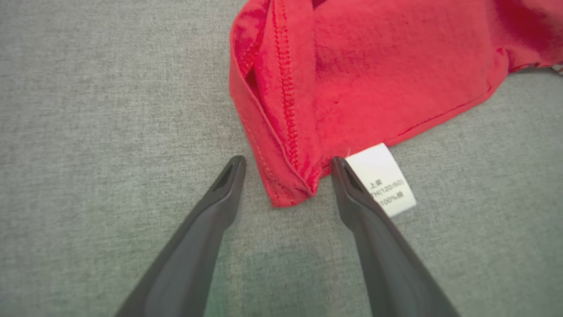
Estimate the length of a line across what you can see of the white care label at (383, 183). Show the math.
Physical size ≈ 3.2 cm
Edges: (364, 150), (400, 212)
Apparent size = √((400 - 364)² + (212 - 150)²) = 72 px
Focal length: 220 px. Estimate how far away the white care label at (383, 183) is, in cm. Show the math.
Depth = focal length × physical size / apparent size = 220 × 3.2 / 72 = 9.8 cm
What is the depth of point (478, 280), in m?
0.098
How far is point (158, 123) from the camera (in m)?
0.099
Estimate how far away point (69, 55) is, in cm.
10.5
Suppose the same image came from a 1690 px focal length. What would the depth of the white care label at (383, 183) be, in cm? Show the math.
Depth = focal length × physical size / apparent size = 1690 × 3.2 / 72 = 75.1 cm
